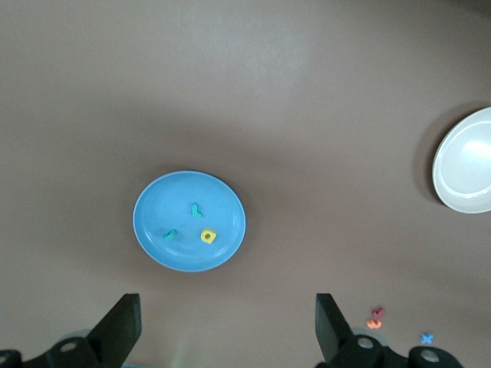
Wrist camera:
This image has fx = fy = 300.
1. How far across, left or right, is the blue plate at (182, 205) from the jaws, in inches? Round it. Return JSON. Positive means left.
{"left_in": 4}
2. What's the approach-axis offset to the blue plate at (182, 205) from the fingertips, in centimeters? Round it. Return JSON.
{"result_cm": 38}
